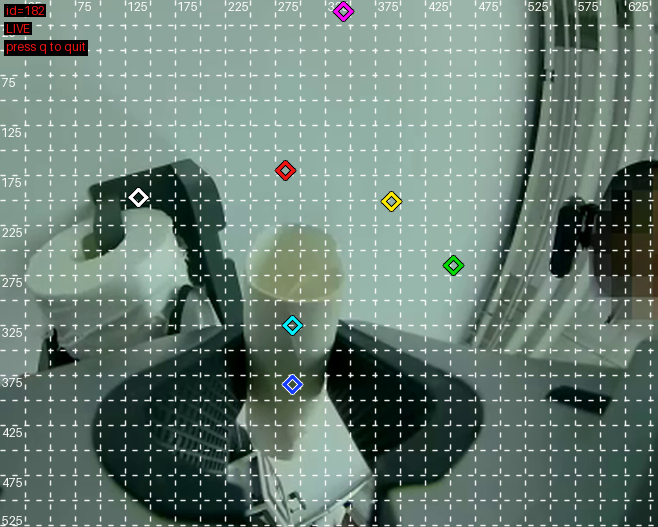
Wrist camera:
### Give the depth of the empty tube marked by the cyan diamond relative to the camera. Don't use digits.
Seventy-eight millimetres.

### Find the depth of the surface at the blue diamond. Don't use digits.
Ninety-three millimetres.

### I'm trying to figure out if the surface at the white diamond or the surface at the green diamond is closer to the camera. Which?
The surface at the white diamond.

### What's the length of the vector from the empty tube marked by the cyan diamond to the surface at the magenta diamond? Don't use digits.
Three hundred twenty-seven millimetres.

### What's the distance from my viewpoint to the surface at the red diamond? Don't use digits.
Two hundred seventy millimetres.

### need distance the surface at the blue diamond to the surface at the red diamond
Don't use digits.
Two hundred thirty-two millimetres.

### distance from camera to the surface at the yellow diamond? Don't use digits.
Four hundred twenty-eight millimetres.

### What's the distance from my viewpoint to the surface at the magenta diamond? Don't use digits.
Two hundred eleven millimetres.

